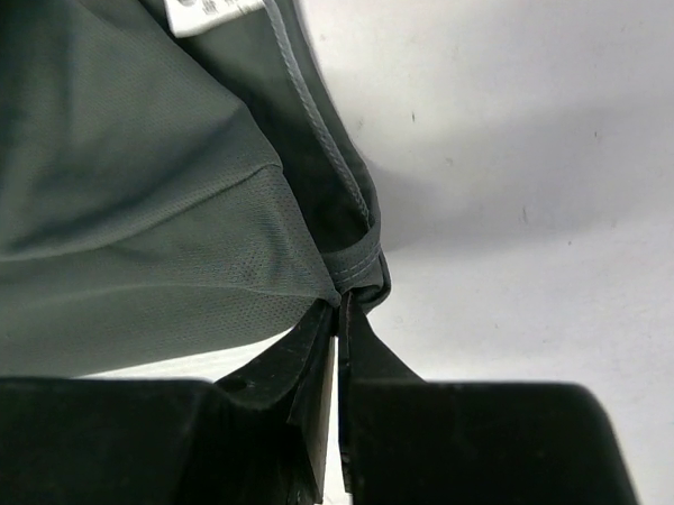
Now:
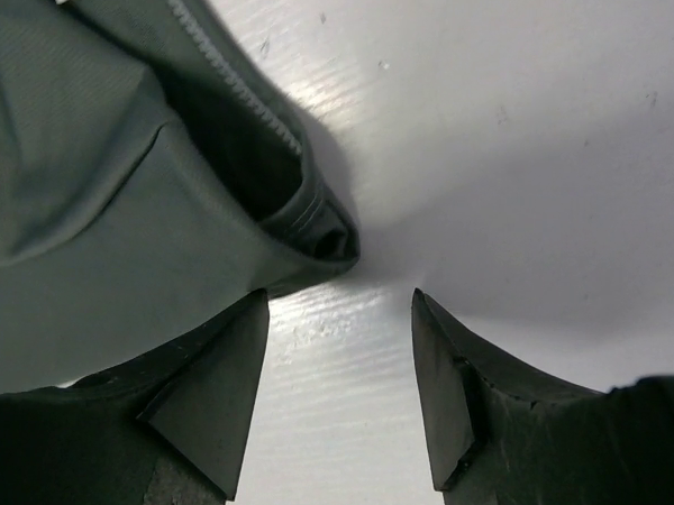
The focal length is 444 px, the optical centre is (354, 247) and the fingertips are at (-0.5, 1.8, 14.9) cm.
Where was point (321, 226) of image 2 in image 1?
[367, 279]
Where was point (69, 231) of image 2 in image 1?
[101, 240]
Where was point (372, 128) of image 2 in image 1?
[429, 203]
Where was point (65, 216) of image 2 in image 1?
[102, 223]
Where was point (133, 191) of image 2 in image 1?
[201, 217]
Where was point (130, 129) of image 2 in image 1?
[222, 159]
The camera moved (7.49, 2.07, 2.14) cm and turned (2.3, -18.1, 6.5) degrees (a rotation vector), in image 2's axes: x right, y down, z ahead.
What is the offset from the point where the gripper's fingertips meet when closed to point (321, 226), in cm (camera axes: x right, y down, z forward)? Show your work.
Same point in image 1: (367, 279)
Lens distortion: small
With the camera's turn undone = (367, 279) rotated by (-2.3, 18.1, -6.5) degrees = (519, 290)
Parallax in x = 519 − 321 = 198 px
Pixels from centre = 519 − 354 = 165 px
Depth = (focal length × move right − pixels from centre × move ahead) ÷ parallax = (444 × 7.49 − 165 × 2.14) ÷ 198 = (3325.56 − 353.1) ÷ 198 = 2972.46 ÷ 198 = 15.0 cm
Right of the camera = (x − centre x) × depth ÷ focal length = (321 − 354) × 15.0 ÷ 444 = -1.1 cm
Down from the camera = (y − centre y) × depth ÷ focal length = (226 − 247) × 15.0 ÷ 444 = -0.7 cm
From the fingertips = (right, down, depth) − fingertips = (-1.1, -0.7, 15.0) − (-0.5, 1.8, 14.9) = (-0.6, -2.5, 0.1) cm
Between the fingers? no
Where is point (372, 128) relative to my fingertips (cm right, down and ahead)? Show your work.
Same point in image 1: (429, 203)
Lens distortion: small
With the camera's turn undone = (429, 203) rotated by (-2.3, 18.1, -6.5) degrees = (581, 200)
Parallax in x = 581 − 372 = 209 px
Pixels from centre = 581 − 354 = 227 px
Depth = (focal length × move right − pixels from centre × move ahead) ÷ parallax = (444 × 7.49 − 227 × 2.14) ÷ 209 = (3325.56 − 485.78) ÷ 209 = 2839.78 ÷ 209 = 13.6 cm
Right of the camera = (x − centre x) × depth ÷ focal length = (372 − 354) × 13.6 ÷ 444 = 0.6 cm
Down from the camera = (y − centre y) × depth ÷ focal length = (128 − 247) × 13.6 ÷ 444 = -3.6 cm
From the fingertips = (right, down, depth) − fingertips = (0.6, -3.6, 13.6) − (-0.5, 1.8, 14.9) = (1.1, -5.4, -1.3) cm
Between the fingers? no
